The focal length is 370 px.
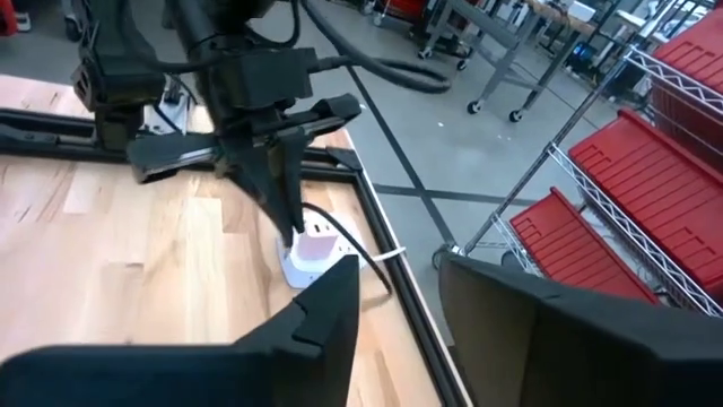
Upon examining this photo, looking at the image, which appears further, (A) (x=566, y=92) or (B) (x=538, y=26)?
(A) (x=566, y=92)

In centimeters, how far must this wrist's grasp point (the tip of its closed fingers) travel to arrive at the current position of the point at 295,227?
20.4

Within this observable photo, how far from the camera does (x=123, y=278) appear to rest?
1.298ft

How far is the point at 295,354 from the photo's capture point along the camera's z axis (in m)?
0.042

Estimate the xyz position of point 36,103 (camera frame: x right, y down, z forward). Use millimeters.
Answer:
(-476, -149, 530)

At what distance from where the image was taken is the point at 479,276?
0.084m

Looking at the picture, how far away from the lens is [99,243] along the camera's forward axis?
0.414 meters

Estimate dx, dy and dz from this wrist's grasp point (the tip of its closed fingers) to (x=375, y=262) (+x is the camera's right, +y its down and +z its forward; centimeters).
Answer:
(0.8, 6.4, 42.5)

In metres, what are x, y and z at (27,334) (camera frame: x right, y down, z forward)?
(-0.303, 0.116, 0.328)

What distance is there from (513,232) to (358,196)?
0.942 m

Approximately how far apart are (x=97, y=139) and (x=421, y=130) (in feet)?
7.978

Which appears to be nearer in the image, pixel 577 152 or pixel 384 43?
pixel 577 152

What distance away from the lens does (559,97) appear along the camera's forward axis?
4.744 m

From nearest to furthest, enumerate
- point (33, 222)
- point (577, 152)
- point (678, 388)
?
point (678, 388) < point (33, 222) < point (577, 152)

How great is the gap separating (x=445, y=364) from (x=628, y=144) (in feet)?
3.356

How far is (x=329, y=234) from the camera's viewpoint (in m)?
0.445

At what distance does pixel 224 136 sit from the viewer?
0.881ft

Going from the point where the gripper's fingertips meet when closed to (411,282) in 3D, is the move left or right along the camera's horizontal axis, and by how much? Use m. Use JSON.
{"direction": "right", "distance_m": 0.059}

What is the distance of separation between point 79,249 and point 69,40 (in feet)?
7.067

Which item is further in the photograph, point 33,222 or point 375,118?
point 375,118

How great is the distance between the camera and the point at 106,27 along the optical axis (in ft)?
1.313

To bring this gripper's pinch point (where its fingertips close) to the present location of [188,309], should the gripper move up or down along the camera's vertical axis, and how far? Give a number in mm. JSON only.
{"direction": "down", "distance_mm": 94}

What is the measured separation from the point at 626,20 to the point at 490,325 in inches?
53.25

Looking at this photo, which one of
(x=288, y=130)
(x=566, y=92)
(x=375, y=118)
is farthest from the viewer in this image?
(x=566, y=92)

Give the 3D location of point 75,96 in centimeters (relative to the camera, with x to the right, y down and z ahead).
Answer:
(-45.2, -17.1, 56.9)

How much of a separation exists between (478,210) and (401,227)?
630 mm

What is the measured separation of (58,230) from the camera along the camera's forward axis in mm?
408
